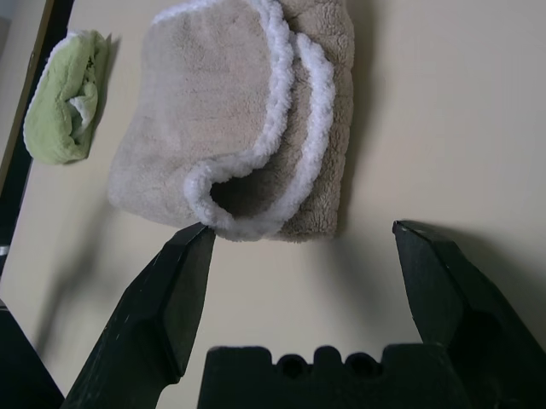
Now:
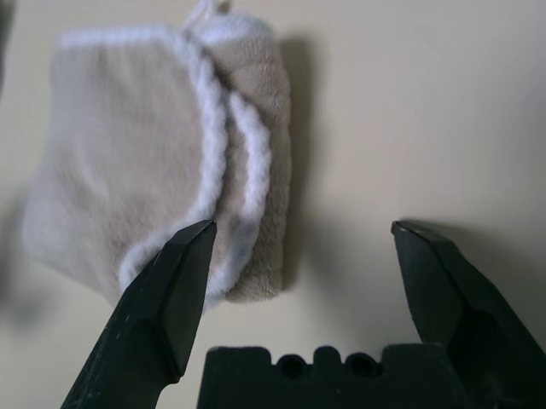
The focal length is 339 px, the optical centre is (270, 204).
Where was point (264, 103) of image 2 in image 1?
[328, 42]
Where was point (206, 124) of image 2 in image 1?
[274, 63]
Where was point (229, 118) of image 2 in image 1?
[295, 55]
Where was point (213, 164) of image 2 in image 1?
[280, 98]
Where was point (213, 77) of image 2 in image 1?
[282, 20]
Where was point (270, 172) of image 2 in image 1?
[332, 106]
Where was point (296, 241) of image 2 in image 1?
[355, 183]
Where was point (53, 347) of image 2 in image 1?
hidden
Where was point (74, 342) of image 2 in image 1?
hidden
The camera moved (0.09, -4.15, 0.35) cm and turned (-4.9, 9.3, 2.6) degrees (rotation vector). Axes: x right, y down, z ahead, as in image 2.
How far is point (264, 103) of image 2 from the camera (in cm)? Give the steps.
In image 1: (328, 42)
Lens distortion: small
Corrected for the turn = (328, 42) rotated by (4.9, -9.3, -2.6) degrees = (265, 6)
Disparity in y = 6 - 103 = -97 px
Pixels from centre = 6 - 204 = -198 px
Depth = (focal length * move down - pixels from centre * move ahead) / disparity = (339 * (-4.15) - (-198) * 0.35) / (-97) = (-1406.85 - (-69.3)) / (-97) = -1337.55 / (-97) = 13.8 cm
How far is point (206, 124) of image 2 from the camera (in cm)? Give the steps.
In image 1: (274, 63)
Lens distortion: small
Corrected for the turn = (274, 63) rotated by (4.9, -9.3, -2.6) degrees = (210, 27)
Disparity in y = 27 - 124 = -97 px
Pixels from centre = 27 - 204 = -177 px
Depth = (focal length * move down - pixels from centre * move ahead) / disparity = (339 * (-4.15) - (-177) * 0.35) / (-97) = (-1406.85 - (-61.95)) / (-97) = -1344.9 / (-97) = 13.9 cm
